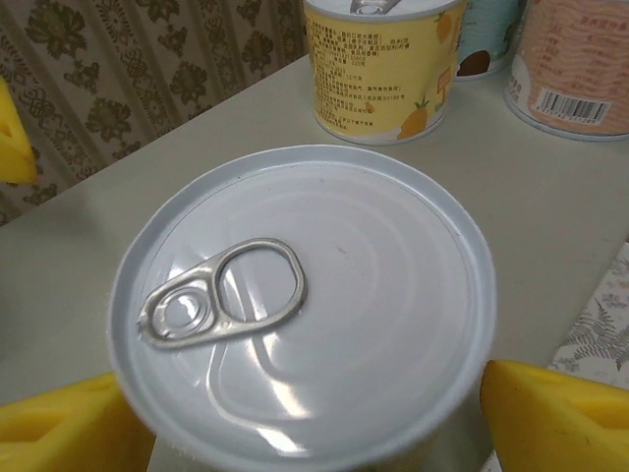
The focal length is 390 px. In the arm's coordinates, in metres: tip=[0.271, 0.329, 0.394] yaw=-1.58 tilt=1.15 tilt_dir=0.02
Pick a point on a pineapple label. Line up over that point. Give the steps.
Pineapple label: pixel (378, 79)
Where the gripper would land: (322, 382)
Offset right in the picture ≈ 0.028 m
Offset up in the picture ≈ 0.127 m
Picture right, in the arm's axes = (cos(yaw), sin(yaw)) = (cos(-1.58), sin(-1.58)) = (-0.009, -1.000)
Picture up, in the arm's axes = (-sin(yaw), cos(yaw)) = (1.000, -0.009)
Move = offset right × picture right + offset up × picture up = 0.028 × (-0.009, -1.000) + 0.127 × (1.000, -0.009) = (0.127, -0.029) m
Goal = tip + move = (0.271, 0.329) + (0.127, -0.029) = (0.398, 0.300) m
Length of the move = √(0.127² + (-0.029)²) = 0.130 m
Lined up already (within 0.02 m)? 0.130 ≥ 0.02, so no
